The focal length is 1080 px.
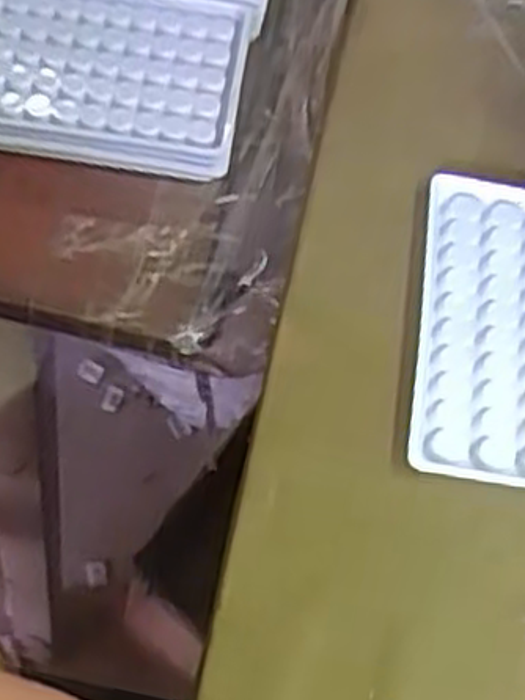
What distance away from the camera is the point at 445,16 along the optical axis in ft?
1.589

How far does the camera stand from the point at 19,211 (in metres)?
0.461

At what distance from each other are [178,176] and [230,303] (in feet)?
0.203

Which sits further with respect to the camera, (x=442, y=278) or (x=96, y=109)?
(x=96, y=109)

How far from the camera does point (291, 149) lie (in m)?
0.487

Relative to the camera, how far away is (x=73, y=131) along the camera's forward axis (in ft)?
1.502

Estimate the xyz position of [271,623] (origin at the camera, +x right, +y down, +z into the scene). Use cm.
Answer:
(0.3, 8.6, 33.0)

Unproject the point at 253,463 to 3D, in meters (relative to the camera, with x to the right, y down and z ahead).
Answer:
(-0.003, 0.039, 0.362)

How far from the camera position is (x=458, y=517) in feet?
1.169

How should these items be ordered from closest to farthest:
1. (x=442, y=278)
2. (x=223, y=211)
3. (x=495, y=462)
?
(x=495, y=462) < (x=442, y=278) < (x=223, y=211)

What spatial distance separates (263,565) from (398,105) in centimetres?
21.4

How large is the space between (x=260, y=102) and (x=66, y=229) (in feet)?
0.340

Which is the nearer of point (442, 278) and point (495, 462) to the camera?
point (495, 462)

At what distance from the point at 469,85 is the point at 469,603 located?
22.3 centimetres

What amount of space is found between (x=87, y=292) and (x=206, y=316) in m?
0.049

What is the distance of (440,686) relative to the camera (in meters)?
0.326

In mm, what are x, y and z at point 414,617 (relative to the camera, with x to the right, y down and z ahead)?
(48, 85, 337)

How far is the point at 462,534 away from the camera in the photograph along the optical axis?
35.3 centimetres

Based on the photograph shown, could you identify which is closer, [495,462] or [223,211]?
[495,462]

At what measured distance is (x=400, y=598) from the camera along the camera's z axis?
0.340m

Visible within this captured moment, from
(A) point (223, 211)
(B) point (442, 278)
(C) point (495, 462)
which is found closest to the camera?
(C) point (495, 462)

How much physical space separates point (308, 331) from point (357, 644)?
11.6cm

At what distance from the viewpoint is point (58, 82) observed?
47.4cm
